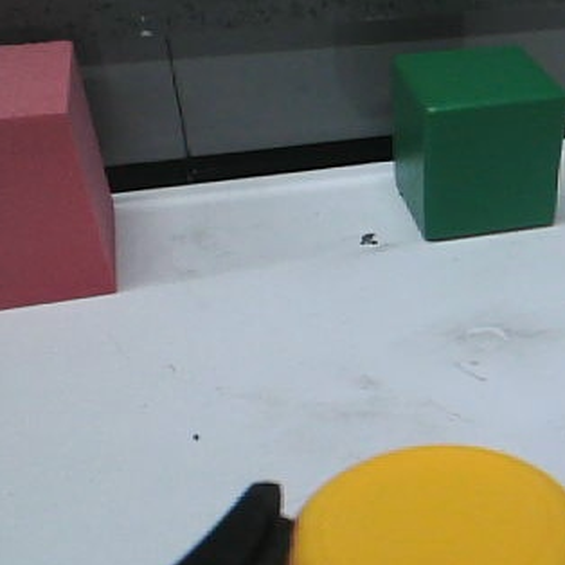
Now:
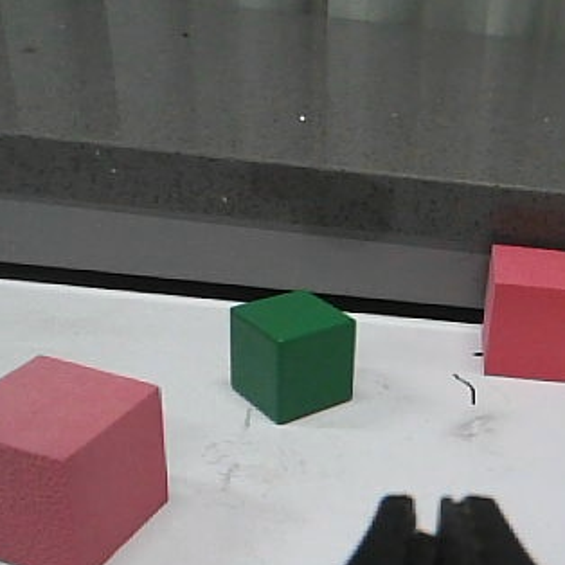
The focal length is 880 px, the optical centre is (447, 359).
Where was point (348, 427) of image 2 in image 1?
out of view
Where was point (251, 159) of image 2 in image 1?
out of view
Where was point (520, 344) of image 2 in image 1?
out of view
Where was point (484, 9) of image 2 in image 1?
out of view
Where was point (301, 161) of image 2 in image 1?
out of view
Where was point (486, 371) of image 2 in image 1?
out of view
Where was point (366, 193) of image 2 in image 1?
out of view
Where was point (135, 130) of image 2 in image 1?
out of view
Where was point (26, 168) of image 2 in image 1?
out of view
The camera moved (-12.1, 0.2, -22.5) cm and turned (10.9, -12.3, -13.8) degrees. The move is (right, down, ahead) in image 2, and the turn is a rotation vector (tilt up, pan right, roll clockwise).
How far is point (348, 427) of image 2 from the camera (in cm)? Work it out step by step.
Same point in image 1: out of view, so can't triangulate
Estimated depth ≈ 45.7 cm
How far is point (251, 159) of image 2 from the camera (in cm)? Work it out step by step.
Same point in image 1: out of view, so can't triangulate
Estimated depth ≈ 53.5 cm
